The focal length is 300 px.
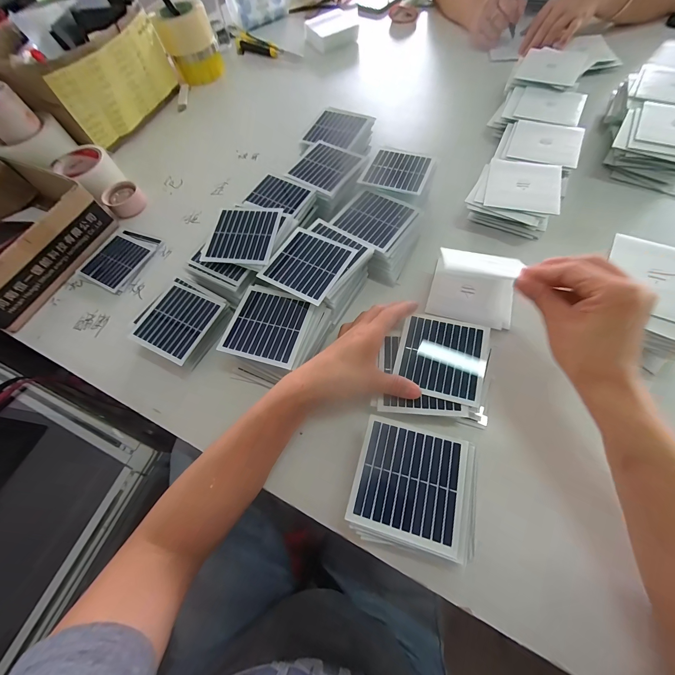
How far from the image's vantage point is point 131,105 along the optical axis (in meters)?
0.589

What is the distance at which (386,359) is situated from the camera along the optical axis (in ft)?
1.073

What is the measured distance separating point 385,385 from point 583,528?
212mm

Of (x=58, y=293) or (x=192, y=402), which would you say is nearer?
(x=192, y=402)

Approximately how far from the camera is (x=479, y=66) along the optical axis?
27.32 inches

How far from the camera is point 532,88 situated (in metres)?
0.485

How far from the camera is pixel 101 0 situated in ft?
1.814

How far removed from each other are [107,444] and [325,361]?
0.333 meters

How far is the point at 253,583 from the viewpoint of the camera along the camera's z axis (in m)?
0.391

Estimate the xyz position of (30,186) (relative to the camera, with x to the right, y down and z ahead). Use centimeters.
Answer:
(-53.7, -26.4, 52.1)

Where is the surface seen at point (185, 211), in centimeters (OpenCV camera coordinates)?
(-25.7, -21.3, 50.3)

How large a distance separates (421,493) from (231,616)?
314 mm

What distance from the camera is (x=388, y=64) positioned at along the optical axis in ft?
2.418

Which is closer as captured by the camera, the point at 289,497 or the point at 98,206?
the point at 289,497

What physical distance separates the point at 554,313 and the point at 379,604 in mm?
432

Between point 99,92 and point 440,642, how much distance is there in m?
1.033

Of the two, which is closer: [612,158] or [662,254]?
[662,254]

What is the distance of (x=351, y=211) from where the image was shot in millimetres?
407

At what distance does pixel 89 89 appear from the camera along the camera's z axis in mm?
523

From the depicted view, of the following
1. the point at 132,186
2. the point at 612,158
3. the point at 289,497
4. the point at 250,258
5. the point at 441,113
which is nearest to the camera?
the point at 289,497

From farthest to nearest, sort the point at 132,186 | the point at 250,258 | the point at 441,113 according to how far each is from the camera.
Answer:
the point at 441,113
the point at 132,186
the point at 250,258

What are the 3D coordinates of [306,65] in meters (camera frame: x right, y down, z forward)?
(-0.071, -0.633, 0.690)

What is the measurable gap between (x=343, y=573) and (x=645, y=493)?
15.23 inches
